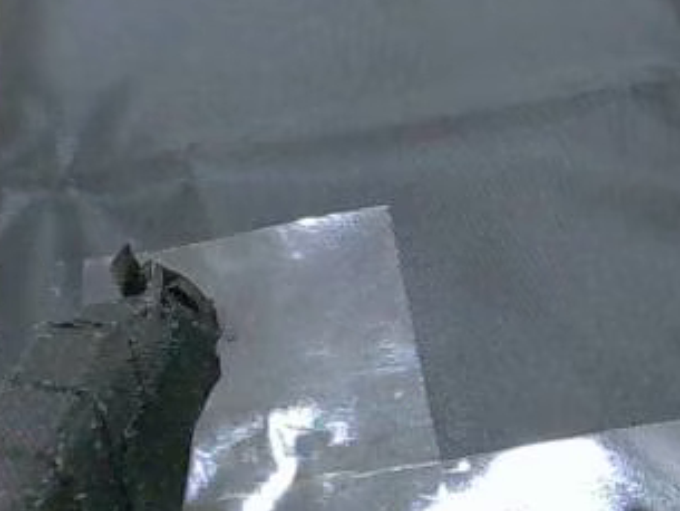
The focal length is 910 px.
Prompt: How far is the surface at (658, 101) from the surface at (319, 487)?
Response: 12.1 cm

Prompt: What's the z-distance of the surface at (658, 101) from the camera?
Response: 21.4 cm

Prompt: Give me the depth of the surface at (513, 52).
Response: 22.5 cm

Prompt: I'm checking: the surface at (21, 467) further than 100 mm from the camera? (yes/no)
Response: no

